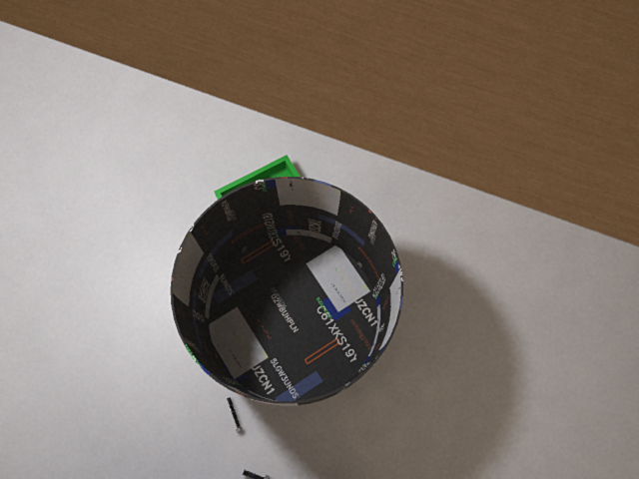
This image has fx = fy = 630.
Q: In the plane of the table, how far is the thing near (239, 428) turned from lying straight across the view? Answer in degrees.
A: 68
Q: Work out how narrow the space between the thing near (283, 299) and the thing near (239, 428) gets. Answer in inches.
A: 0.5
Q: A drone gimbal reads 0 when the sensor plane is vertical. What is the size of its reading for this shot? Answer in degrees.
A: 73
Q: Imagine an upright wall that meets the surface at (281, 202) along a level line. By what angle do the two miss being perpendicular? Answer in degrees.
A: 88
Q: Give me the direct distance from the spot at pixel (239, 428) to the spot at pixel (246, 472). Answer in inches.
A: 1.4
